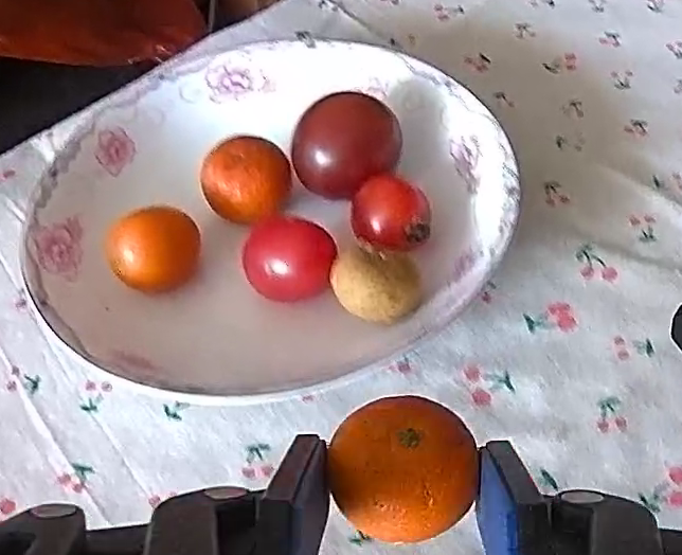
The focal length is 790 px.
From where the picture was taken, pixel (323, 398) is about 10.2 inches away.
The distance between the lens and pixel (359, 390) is 10.3 inches.
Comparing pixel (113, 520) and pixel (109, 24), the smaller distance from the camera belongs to pixel (113, 520).
